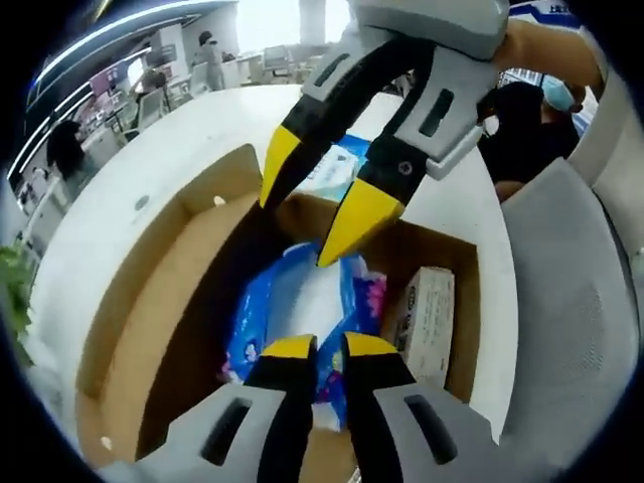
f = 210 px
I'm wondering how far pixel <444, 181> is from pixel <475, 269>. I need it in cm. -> 23.6
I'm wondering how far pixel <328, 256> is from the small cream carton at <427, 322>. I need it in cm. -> 7.5
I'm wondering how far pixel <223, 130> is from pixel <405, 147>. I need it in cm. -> 48.9
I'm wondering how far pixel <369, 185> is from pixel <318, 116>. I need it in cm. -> 4.5
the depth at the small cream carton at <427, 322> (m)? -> 0.113
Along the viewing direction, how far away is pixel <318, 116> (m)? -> 0.091
